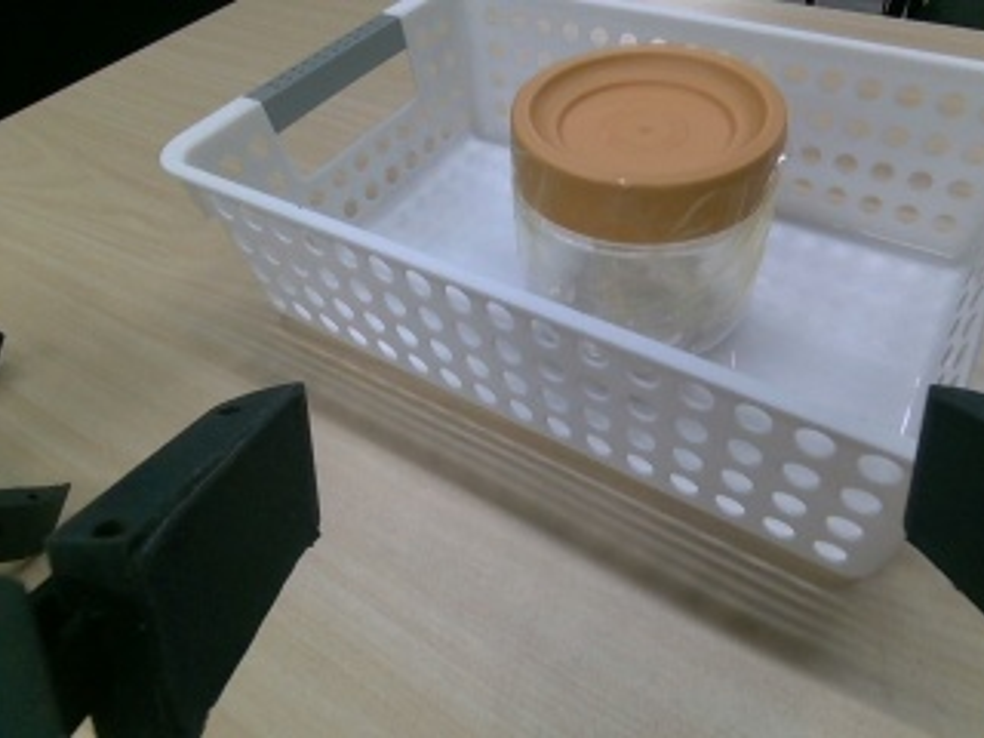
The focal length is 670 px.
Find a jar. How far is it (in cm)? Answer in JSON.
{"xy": [647, 198], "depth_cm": 17.1}
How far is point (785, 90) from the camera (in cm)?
26.1
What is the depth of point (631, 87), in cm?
21.4
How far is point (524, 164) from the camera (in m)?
0.187
